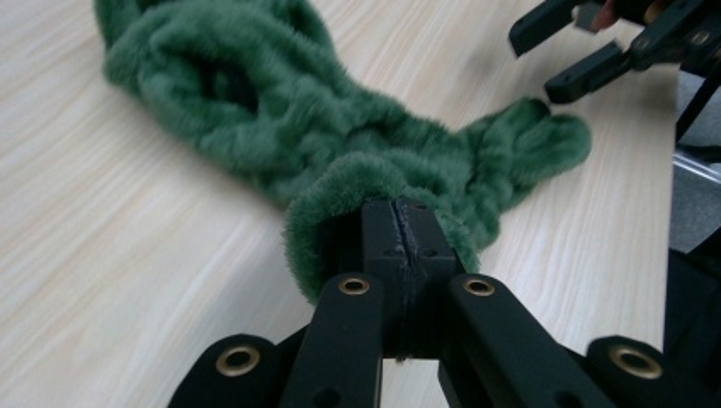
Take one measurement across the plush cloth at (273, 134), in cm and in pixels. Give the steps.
True span ~ 23.1 cm
Endpoints: (106, 62), (497, 232)
Span in the image = sqrt((497 - 106)**2 + (232 - 62)**2) = 426 px
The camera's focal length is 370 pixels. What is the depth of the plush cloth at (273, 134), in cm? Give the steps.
Distance from the camera = focal length * true span / span in the image = 370 * 23.1 / 426 = 20.1 cm
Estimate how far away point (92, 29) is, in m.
0.26
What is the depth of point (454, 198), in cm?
19.2
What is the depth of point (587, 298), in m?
0.20
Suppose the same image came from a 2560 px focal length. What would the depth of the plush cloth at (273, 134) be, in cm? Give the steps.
Distance from the camera = focal length * true span / span in the image = 2560 * 23.1 / 426 = 138.8 cm
